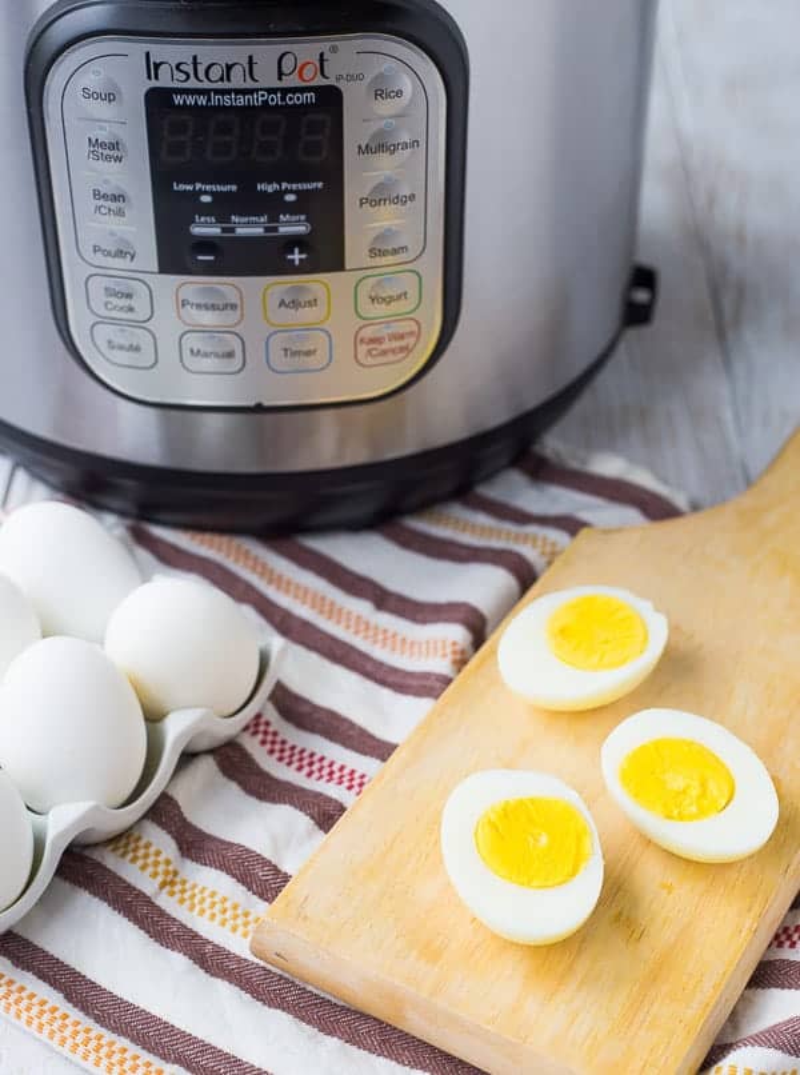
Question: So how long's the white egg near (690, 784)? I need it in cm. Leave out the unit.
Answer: 5.5

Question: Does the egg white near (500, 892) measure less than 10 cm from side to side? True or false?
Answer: true

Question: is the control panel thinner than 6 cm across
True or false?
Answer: false

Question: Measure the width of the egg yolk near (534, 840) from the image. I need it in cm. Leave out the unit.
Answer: 3.3

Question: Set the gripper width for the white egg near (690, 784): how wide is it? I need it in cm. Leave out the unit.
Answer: 3.9

